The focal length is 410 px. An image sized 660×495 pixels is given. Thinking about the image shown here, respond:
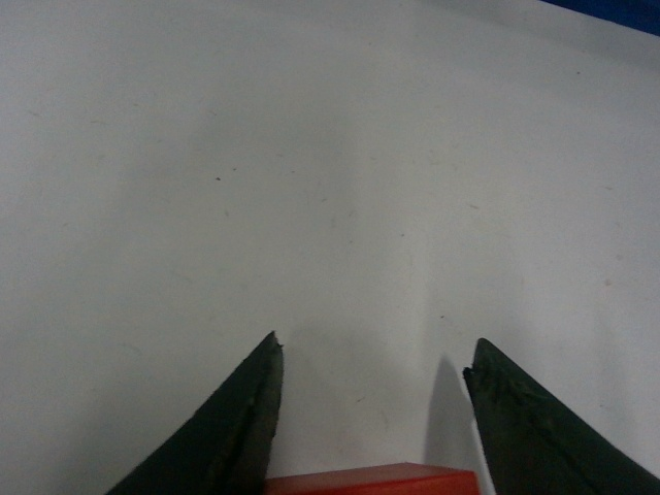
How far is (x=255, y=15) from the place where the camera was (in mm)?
163

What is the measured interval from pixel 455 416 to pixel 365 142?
92 millimetres

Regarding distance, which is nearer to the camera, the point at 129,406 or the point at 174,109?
the point at 129,406

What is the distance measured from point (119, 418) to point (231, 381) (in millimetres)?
33

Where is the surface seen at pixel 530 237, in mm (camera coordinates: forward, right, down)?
(138, 63, -6)

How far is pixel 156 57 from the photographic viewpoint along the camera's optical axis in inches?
5.71

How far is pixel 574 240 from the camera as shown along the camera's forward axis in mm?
143

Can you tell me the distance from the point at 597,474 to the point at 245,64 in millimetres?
155

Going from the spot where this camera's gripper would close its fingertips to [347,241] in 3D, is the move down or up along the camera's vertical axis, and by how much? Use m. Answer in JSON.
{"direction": "up", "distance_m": 0.027}

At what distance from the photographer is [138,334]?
0.10 m

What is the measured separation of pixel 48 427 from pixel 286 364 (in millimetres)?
52

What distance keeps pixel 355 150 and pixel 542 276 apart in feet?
0.24

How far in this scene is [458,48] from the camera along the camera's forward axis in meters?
0.18

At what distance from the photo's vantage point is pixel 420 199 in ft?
0.45

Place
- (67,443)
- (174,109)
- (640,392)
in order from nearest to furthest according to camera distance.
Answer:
(67,443) < (640,392) < (174,109)

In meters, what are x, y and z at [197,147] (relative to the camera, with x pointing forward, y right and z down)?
(0.132, -0.046, -0.035)

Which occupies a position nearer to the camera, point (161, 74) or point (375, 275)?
point (375, 275)

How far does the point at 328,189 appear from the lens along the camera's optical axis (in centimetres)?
13.3

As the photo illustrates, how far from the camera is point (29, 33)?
0.14 meters

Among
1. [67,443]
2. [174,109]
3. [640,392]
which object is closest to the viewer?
[67,443]

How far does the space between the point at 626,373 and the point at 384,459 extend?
7.6cm

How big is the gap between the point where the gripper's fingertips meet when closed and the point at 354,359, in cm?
0.9

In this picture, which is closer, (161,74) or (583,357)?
(583,357)

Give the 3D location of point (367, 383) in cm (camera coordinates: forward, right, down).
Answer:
(10.5, 0.7, 3.2)

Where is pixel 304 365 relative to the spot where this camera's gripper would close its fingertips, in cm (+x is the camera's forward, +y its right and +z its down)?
(0.2, -1.8, 0.4)

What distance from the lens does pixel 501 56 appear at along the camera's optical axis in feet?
0.60

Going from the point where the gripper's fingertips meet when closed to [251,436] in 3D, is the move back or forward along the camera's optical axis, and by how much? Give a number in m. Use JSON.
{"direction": "back", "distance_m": 0.027}
